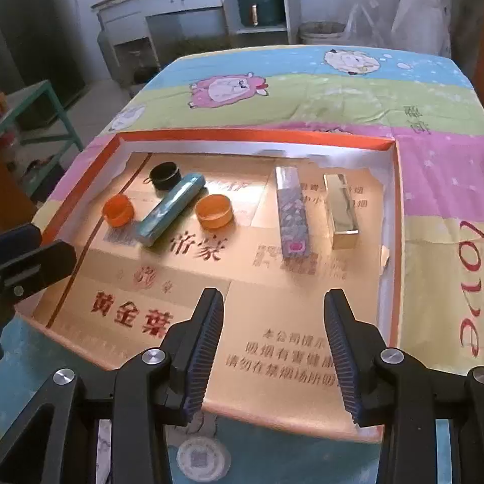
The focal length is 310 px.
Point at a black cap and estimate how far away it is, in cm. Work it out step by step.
Location: (165, 175)
Endpoints: (152, 184), (179, 168)
Size in pixels = √((179 − 152)² + (184 − 168)²) = 31 px
True size ≈ 3.0 cm
Distance from the camera = focal length × true size / size in pixels = 310 × 3.0 / 31 = 30.0 cm
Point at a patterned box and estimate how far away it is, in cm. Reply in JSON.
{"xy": [292, 213], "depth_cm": 22.3}
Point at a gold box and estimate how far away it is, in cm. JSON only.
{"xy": [341, 209], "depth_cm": 22.5}
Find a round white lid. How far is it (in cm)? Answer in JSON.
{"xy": [203, 458], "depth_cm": 13.3}
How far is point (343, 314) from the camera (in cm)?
10.0
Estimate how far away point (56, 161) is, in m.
1.367
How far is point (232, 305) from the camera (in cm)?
20.5
